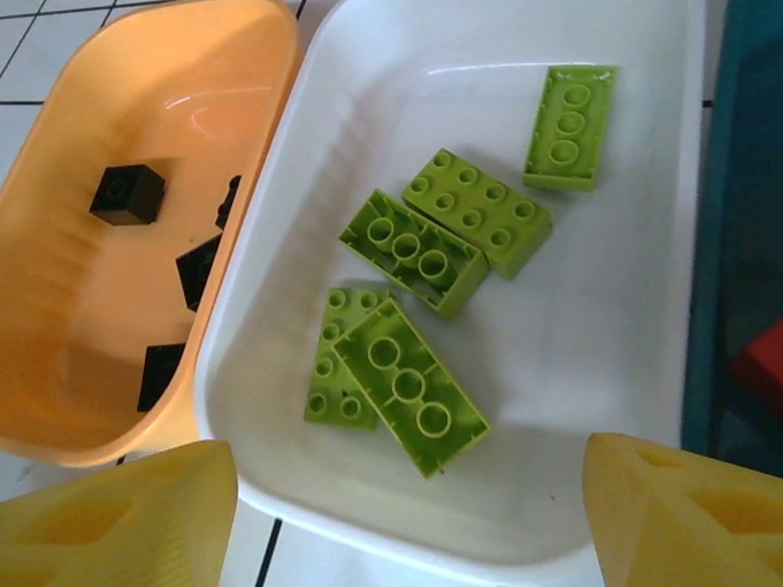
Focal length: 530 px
Query: To aim the TCP right at the shallow orange plastic tray at [177, 89], is that up or down in the image?
Result: up
Query: Forward distance along the gripper's axis, fingertips to the shallow orange plastic tray at [177, 89], in cm?
Result: 29.7 centimetres
Query: For alignment with the white plastic tray at [431, 59], how should the TCP move across and up or down in its own frame, in cm?
Result: right by 1.7 centimetres, up by 4.7 centimetres
Query: you're the gripper. is the lime green lego at [402, 378] less than 5 centimetres from your fingertips?
Result: no
Query: How far is the white plastic tray at [431, 59] in front of your fingers, counting only the gripper's forward direction, in cm?
Result: 23.9 centimetres
Query: Where does the shallow orange plastic tray at [177, 89] sit laterally compared with the fingertips, in cm?
Result: left by 14.6 centimetres
